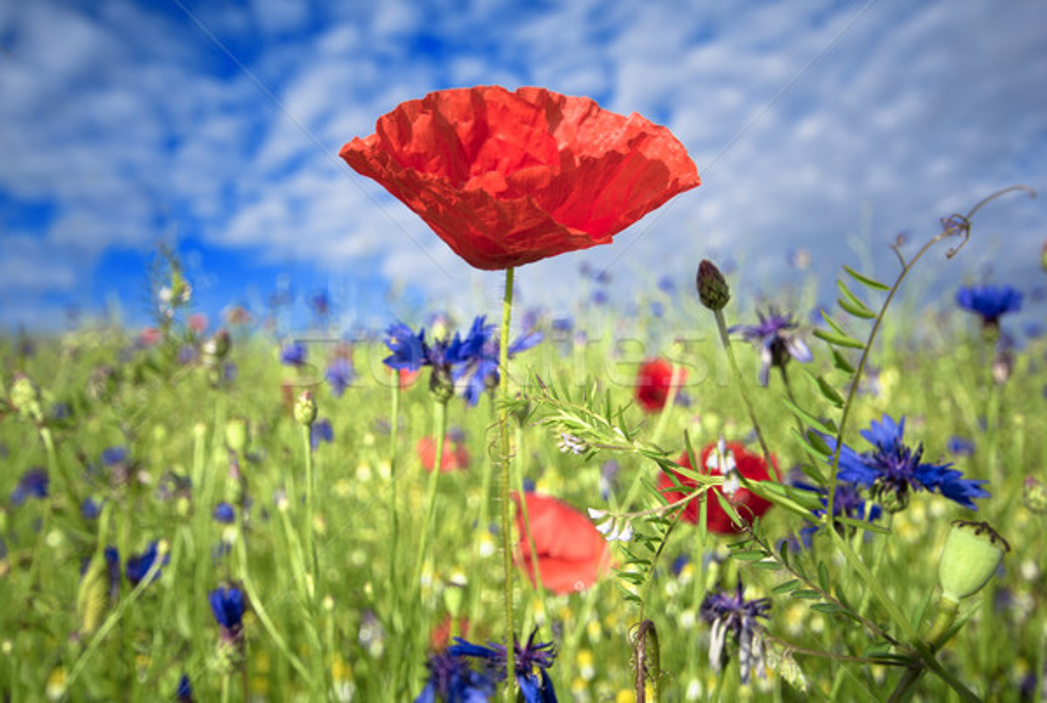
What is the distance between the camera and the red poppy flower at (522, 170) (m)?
Roughly 0.141 m.
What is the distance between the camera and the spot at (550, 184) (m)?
Roughly 0.144 m.
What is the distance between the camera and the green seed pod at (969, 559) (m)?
Roughly 0.122 m.
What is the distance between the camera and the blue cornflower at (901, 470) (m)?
Roughly 0.177 m.
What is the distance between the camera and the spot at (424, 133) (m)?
Roughly 0.152 m.
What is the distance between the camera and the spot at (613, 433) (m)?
Roughly 0.127 m.
